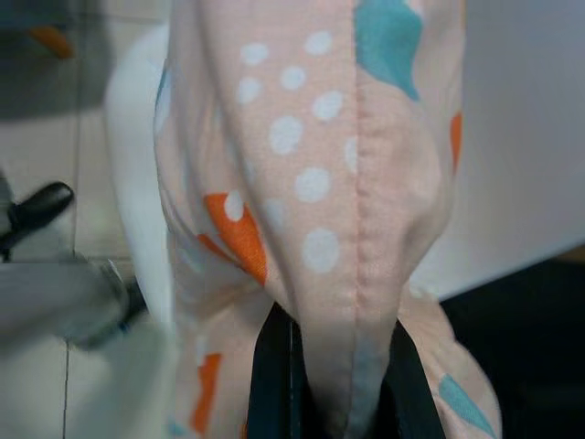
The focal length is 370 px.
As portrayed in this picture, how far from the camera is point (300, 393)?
63 mm

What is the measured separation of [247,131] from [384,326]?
44 millimetres

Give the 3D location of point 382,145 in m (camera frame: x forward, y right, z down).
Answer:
(0.067, 0.016, -0.012)

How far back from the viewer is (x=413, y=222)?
0.216 feet

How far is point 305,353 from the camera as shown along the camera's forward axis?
66 mm

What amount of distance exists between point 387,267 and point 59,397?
91.6cm

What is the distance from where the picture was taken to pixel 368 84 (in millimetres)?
68

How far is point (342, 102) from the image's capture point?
0.07 metres

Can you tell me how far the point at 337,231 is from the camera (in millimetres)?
63

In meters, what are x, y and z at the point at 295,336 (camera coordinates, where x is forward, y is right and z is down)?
(0.073, 0.001, 0.024)

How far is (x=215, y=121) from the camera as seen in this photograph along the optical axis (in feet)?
0.27

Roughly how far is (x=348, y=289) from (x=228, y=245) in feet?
0.09

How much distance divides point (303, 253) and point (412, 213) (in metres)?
0.02

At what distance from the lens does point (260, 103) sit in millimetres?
72

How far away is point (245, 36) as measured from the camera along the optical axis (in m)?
0.08

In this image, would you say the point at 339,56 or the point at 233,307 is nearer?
the point at 339,56

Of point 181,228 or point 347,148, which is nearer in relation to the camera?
point 347,148

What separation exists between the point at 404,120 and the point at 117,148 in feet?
1.31

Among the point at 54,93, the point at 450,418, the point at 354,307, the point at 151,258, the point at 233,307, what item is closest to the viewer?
the point at 354,307

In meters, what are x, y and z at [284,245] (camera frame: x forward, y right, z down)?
(0.066, -0.001, 0.006)

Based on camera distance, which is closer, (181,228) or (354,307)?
(354,307)

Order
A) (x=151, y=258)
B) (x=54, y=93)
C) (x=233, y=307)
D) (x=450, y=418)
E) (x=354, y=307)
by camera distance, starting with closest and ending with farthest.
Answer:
(x=354, y=307) < (x=450, y=418) < (x=233, y=307) < (x=151, y=258) < (x=54, y=93)

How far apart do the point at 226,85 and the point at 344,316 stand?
0.05 m
